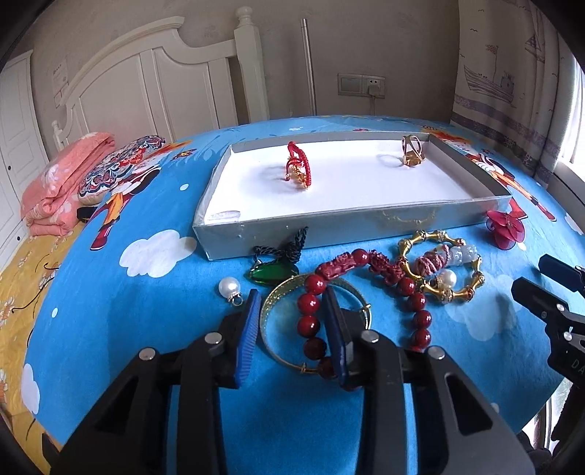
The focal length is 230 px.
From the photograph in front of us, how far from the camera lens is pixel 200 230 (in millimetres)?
141

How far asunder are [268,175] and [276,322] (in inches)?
6.71

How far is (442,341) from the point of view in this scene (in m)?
0.099

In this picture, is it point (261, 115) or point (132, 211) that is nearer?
point (132, 211)

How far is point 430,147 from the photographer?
0.270 m

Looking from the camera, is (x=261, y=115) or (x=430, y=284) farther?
(x=261, y=115)

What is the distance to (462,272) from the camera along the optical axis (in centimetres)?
13.1

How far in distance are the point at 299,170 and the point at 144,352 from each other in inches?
8.07

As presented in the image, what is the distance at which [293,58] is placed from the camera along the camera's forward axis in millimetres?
615

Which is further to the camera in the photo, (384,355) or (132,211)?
(132,211)

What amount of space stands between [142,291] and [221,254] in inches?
2.93

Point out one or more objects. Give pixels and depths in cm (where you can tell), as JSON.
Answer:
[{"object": "patterned pillow", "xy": [121, 164], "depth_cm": 49.9}, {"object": "loose pearl drop", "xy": [229, 287], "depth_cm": 13.3}, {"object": "red cord bracelet", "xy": [298, 166]}, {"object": "grey box", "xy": [329, 234], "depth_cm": 15.4}, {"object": "red bead bracelet", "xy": [309, 303]}, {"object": "thin gold bangle", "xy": [269, 322]}]

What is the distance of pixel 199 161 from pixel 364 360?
0.348 meters

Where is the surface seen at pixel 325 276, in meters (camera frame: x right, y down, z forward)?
(0.019, 0.020, 0.122)

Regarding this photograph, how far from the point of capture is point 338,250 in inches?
6.34

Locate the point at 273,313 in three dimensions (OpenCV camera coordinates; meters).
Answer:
(-0.011, 0.043, 0.129)

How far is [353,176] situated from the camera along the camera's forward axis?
23.1 centimetres

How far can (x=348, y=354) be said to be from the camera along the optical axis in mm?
68
